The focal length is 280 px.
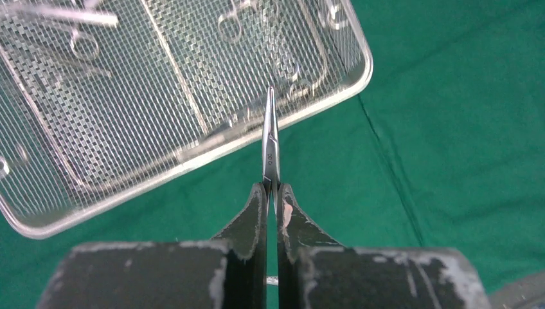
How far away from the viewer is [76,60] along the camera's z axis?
0.965ft

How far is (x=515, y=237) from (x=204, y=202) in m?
0.37

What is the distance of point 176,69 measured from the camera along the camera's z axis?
0.977 ft

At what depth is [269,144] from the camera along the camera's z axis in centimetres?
13.4

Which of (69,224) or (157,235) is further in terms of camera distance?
(157,235)

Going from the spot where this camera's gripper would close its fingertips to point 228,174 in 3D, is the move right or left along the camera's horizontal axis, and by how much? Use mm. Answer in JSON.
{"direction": "left", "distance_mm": 53}

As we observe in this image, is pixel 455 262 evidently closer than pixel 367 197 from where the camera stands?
Yes

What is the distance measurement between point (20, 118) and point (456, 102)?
1.586 ft

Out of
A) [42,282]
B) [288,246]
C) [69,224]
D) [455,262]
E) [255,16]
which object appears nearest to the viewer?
[455,262]

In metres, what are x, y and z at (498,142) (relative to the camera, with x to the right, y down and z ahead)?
(0.258, -0.015, 0.320)

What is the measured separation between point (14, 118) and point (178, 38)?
0.654 ft

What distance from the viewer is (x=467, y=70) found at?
310 millimetres

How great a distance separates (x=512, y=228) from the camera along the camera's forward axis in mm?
330

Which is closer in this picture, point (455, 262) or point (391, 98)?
point (455, 262)

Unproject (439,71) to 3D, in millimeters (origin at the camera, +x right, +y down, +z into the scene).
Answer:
(183, -94, 309)

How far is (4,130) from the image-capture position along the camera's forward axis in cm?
30.0

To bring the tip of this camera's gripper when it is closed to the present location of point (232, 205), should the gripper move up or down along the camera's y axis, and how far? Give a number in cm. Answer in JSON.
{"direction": "down", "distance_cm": 3.8}

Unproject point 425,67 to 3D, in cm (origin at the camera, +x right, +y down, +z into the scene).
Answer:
(16.6, -9.8, 30.8)

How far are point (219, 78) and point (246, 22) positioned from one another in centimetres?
6.6

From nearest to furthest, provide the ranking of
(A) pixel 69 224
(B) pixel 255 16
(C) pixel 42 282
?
(A) pixel 69 224 → (B) pixel 255 16 → (C) pixel 42 282

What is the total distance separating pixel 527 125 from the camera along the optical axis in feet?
1.05

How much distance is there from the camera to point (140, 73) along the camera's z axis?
0.982 feet

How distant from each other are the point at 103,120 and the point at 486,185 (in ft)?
1.46

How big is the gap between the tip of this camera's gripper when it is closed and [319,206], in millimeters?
183

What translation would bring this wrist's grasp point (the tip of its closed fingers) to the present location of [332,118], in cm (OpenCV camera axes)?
(6.4, -6.0, 16.1)

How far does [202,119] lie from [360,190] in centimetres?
19.6

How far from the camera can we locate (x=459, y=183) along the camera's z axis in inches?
12.73
